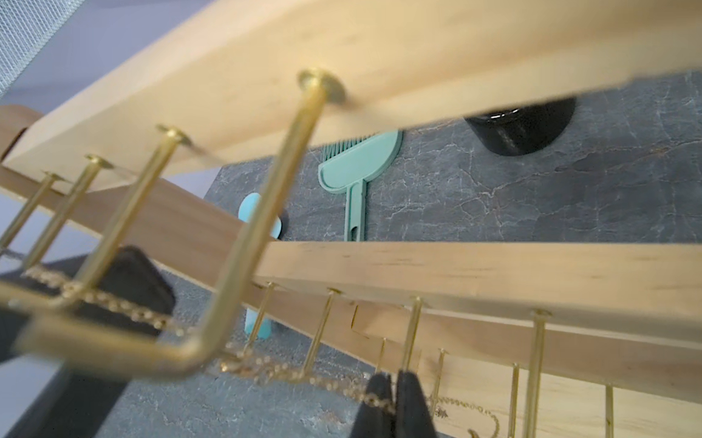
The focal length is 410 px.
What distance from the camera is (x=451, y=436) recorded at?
28.4 cm

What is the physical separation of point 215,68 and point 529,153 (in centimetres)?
32.0

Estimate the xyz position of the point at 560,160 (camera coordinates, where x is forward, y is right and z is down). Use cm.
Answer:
(31.1, 17.0, -4.5)

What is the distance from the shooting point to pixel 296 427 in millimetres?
375

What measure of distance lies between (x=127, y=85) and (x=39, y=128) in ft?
0.185

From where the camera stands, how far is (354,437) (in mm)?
81

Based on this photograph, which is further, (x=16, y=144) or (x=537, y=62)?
(x=16, y=144)

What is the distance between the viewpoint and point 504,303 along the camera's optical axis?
0.403 feet

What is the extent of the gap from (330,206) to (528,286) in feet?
1.204

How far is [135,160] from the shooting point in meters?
0.105

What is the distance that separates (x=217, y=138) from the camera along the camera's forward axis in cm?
8.6

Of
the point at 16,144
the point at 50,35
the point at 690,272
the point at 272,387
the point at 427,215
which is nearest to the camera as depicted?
the point at 690,272

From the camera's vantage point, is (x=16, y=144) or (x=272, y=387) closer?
(x=16, y=144)

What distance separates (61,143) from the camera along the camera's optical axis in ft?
0.356

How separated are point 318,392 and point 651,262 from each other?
31.7cm

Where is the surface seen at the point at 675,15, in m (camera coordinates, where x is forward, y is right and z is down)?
(0.038, 0.034, -0.020)

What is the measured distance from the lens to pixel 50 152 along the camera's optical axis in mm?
116

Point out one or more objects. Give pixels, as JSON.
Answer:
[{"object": "necklace", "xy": [345, 387]}]
